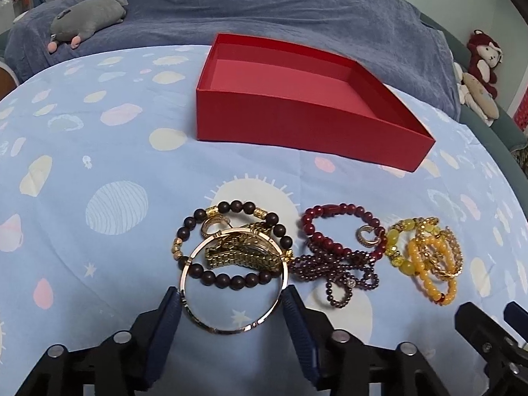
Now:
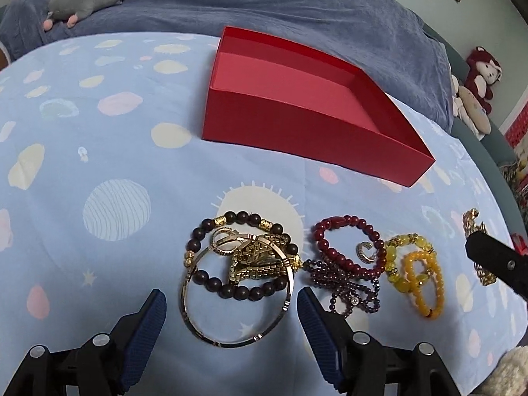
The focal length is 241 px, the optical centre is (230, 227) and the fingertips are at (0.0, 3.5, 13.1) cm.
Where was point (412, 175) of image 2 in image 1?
[415, 159]
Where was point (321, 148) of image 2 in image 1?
[318, 139]
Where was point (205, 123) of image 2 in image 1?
[198, 125]
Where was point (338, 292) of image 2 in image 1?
[332, 277]
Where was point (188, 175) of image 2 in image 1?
[183, 172]
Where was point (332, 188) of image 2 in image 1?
[329, 177]
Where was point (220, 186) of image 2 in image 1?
[213, 181]
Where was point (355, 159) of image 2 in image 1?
[354, 147]
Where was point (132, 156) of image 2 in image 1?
[131, 160]
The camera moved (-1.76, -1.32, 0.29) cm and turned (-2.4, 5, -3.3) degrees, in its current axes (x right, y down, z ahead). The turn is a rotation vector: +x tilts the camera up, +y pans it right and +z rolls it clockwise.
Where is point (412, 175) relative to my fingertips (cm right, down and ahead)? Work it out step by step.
In image 1: (415, 159)
Lens distortion: large, but it has little effect on this depth
With the camera's turn undone = (415, 159) rotated by (2.4, -5, 3.3) degrees = (389, 162)
Shift in x = 389 - 412 = -23 px
Pixels from centre = 389 - 230 = 159 px
Depth = (focal length · move right - pixels from centre · move ahead) / shift = (241 · (-1.76) - 159 · 0.29) / (-23) = (-424.16 - 46.11) / (-23) = -470.27 / (-23) = 20.4 cm
Right of the camera ≈ 20.1 cm
Down from the camera ≈ -5.7 cm
Offset = (right, down, depth) - fingertips = (20.1, -5.7, 20.4) - (0.0, 3.5, 13.1) = (20.1, -9.2, 7.3) cm
Between the fingers? no
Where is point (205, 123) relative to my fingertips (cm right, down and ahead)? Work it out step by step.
In image 1: (198, 125)
Lens distortion: small
With the camera's turn undone = (198, 125) rotated by (2.4, -5, 3.3) degrees = (182, 109)
Shift in x = 182 - 205 = -23 px
Pixels from centre = 182 - 230 = -48 px
Depth = (focal length · move right - pixels from centre · move ahead) / shift = (241 · (-1.76) - (-48) · 0.29) / (-23) = (-424.16 - (-13.92)) / (-23) = -410.24 / (-23) = 17.8 cm
Right of the camera ≈ -2.0 cm
Down from the camera ≈ -8.2 cm
Offset = (right, down, depth) - fingertips = (-2.0, -8.2, 17.8) - (0.0, 3.5, 13.1) = (-2.0, -11.7, 4.7) cm
Between the fingers? no
